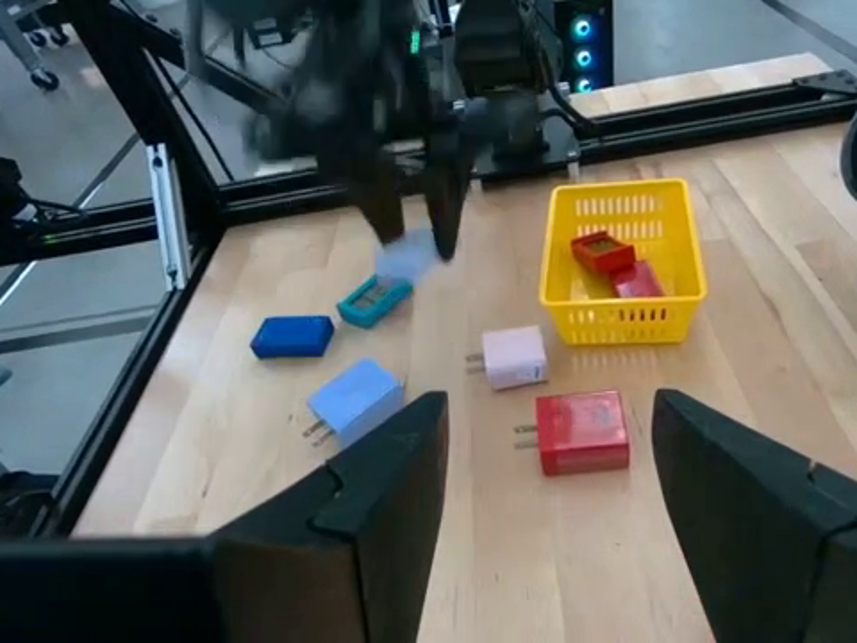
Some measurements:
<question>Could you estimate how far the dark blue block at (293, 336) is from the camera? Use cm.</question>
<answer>It's about 48.0 cm away.</answer>
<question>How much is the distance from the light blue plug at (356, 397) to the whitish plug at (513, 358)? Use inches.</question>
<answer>Close to 4.5 in.</answer>
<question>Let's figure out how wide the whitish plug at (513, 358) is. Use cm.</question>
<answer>4.3 cm, roughly.</answer>
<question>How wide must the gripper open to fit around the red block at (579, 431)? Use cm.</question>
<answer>I'd put it at 5.6 cm.</answer>
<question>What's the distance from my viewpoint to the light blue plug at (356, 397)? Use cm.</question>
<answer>Roughly 40.6 cm.</answer>
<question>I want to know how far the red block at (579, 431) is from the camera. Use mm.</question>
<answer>358 mm from the camera.</answer>
